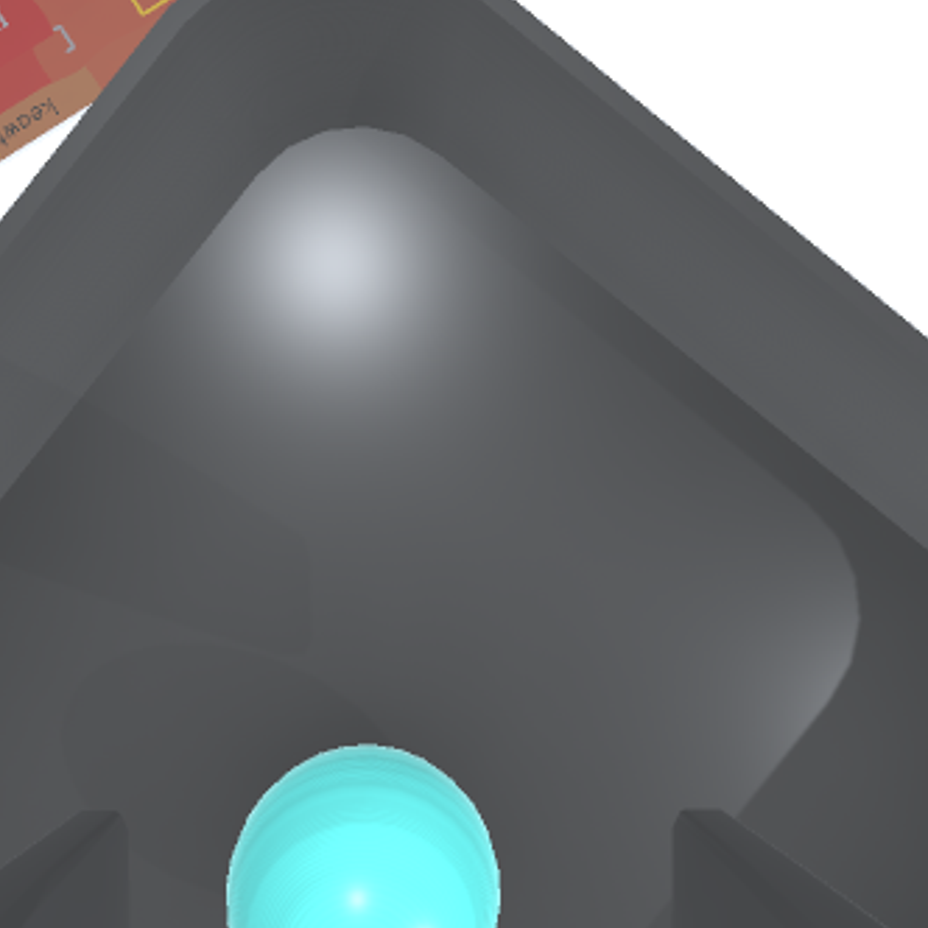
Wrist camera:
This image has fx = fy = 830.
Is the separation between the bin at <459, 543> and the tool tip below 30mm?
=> No.
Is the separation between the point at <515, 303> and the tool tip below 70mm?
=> No.
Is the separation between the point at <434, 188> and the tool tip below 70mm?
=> No.
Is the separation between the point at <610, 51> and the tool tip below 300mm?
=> Yes.
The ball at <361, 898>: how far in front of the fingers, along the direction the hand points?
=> About 0.4in.
